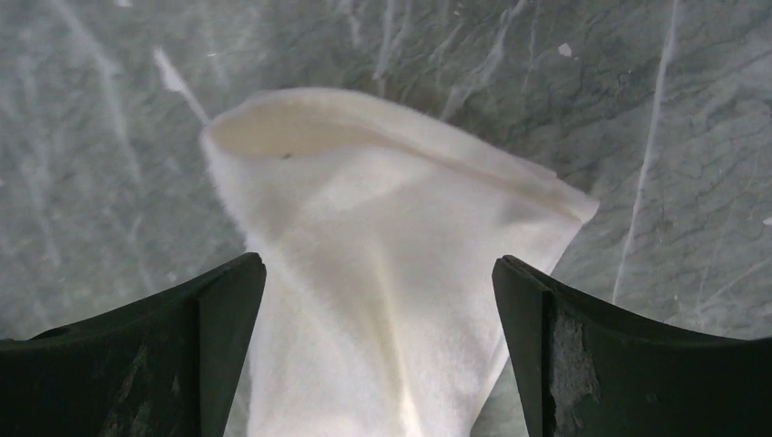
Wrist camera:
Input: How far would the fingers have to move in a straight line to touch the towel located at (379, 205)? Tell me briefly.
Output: About 1.5 inches.
